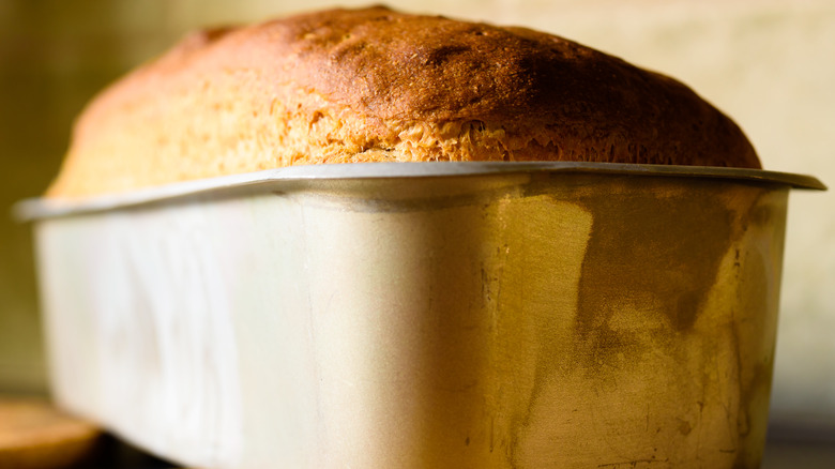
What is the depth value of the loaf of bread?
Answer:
about 25.0 cm
